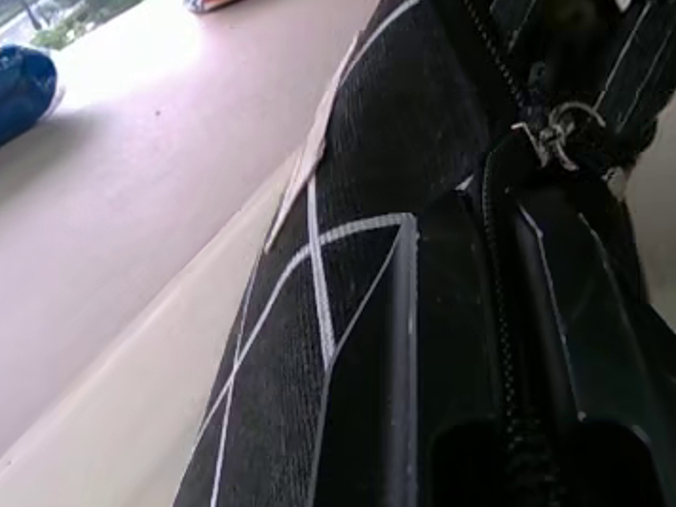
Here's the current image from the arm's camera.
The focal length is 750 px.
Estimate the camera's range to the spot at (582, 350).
6.4 cm
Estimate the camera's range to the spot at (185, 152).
36.8 cm
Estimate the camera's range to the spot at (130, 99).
47.0 cm
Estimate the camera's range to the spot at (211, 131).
37.8 cm
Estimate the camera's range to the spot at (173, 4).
65.9 cm
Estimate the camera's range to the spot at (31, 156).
44.0 cm
